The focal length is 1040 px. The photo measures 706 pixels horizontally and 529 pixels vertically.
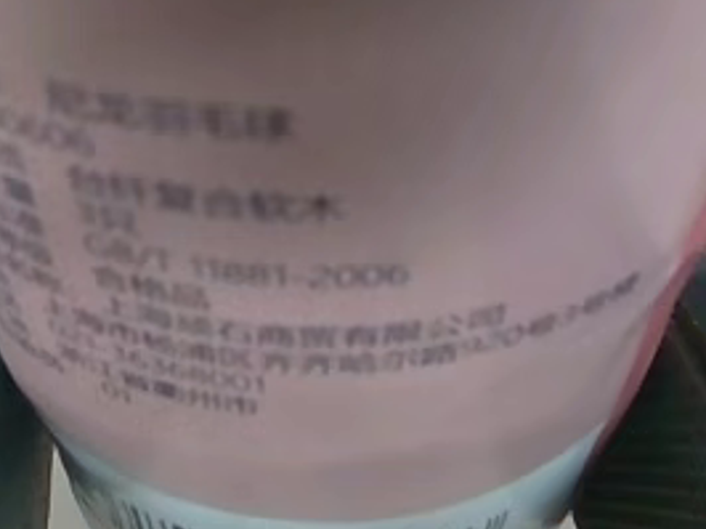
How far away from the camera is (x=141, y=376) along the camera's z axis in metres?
0.057

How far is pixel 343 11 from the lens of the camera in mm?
45

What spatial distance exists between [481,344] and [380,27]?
0.018 metres

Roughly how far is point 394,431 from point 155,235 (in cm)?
1.8

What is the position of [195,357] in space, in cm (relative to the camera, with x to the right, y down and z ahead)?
(-0.8, 0.5, 5.5)

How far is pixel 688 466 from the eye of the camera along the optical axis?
0.234 feet

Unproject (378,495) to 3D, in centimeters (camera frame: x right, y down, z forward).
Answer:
(0.1, 1.3, 6.3)

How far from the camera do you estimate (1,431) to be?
6.7 cm

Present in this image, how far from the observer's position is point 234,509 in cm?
6.4

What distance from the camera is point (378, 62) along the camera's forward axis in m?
0.047

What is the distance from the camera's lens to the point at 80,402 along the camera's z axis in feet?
0.201

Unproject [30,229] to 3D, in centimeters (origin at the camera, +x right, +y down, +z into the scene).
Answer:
(-1.7, -0.2, 5.2)

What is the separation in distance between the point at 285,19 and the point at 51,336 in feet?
0.079

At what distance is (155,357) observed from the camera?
56 millimetres

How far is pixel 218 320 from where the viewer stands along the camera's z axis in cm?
5.3
